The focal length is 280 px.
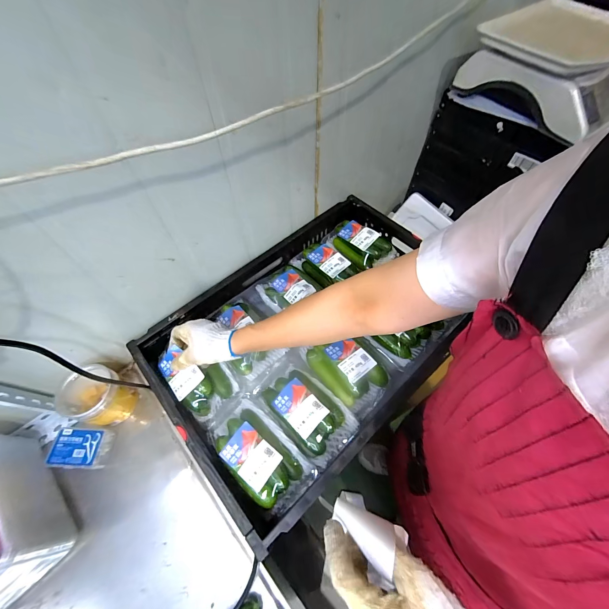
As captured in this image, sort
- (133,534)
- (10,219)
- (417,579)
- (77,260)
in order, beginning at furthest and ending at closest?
(133,534) → (77,260) → (10,219) → (417,579)

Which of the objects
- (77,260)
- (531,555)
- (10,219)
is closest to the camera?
(531,555)

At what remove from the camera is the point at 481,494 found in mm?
260

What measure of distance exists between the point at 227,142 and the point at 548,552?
0.54m

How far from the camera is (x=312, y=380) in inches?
20.23

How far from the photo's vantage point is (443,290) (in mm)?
274

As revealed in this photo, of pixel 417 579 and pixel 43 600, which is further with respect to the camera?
pixel 43 600

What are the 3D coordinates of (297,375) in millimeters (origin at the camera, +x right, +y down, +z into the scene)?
(-12, 128, 513)

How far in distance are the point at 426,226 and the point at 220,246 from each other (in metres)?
0.61

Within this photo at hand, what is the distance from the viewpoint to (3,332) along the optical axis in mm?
369

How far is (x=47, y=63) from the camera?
250mm

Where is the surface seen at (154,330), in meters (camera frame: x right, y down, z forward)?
(-0.277, 0.049, 0.525)

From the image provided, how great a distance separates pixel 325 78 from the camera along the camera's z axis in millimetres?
447

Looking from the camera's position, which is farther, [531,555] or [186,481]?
[186,481]

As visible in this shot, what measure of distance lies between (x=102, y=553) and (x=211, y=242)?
512 millimetres

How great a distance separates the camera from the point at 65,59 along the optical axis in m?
0.26

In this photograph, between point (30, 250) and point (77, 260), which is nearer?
point (30, 250)

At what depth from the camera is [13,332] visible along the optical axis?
0.38m

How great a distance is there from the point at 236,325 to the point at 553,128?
2.412 ft

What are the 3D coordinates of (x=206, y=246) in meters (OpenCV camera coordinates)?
(-0.180, -0.107, 0.522)

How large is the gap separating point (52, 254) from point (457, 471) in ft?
1.76

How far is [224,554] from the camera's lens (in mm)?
411

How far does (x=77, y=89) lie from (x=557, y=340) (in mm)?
460
